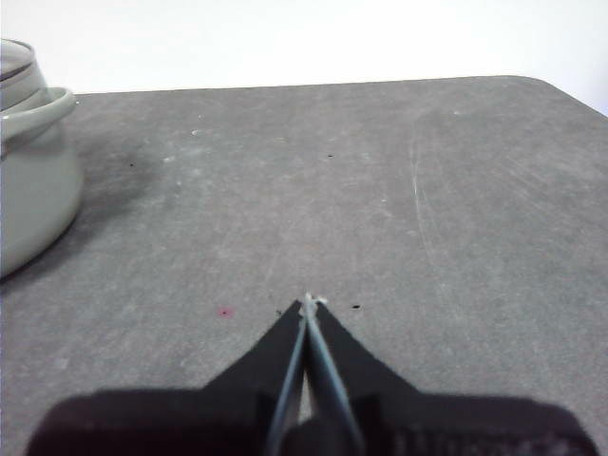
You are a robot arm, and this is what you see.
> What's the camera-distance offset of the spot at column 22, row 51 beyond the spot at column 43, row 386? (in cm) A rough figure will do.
8 centimeters
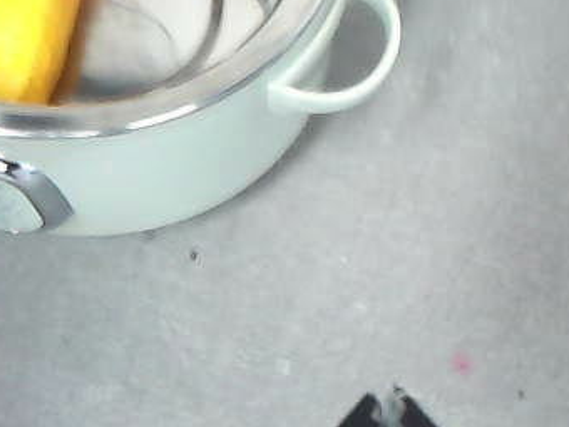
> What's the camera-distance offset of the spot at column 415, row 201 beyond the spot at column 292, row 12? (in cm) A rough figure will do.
12 centimeters
